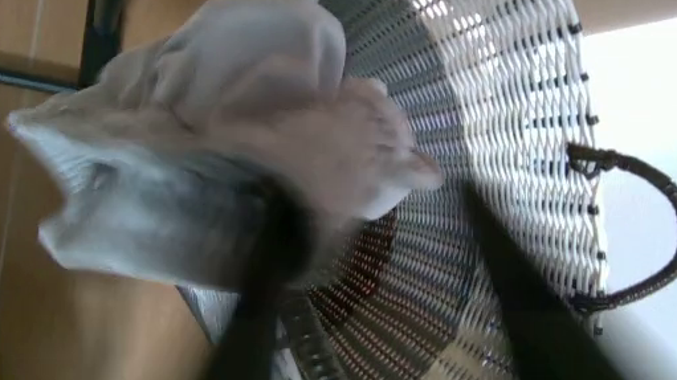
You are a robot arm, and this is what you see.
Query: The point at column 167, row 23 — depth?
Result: Maybe 56.1 centimeters.
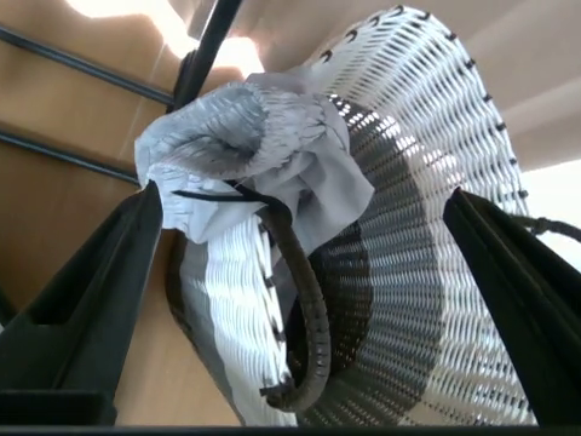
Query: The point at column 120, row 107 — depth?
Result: Maybe 65.1 centimeters.
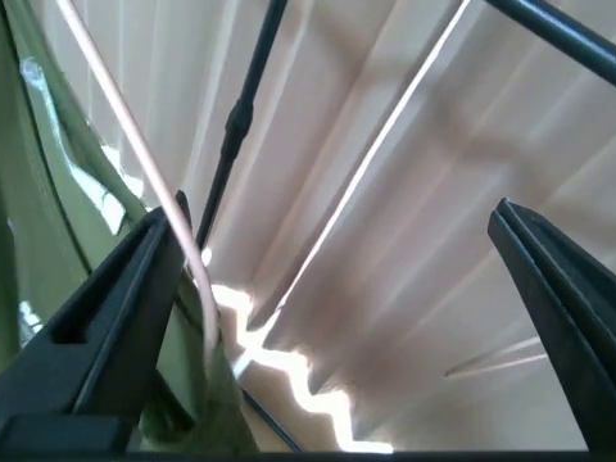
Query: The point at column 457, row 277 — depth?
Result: Maybe 74.9 centimeters.
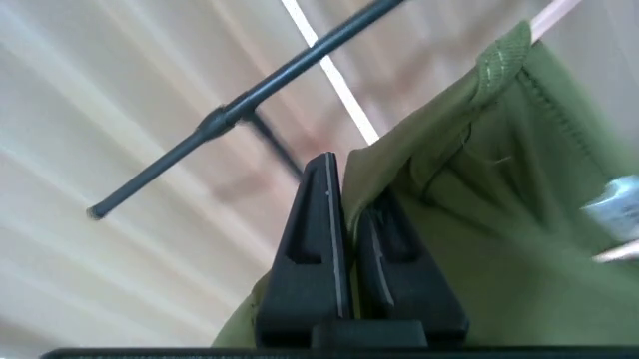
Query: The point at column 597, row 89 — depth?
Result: Maybe 74.3 centimeters.
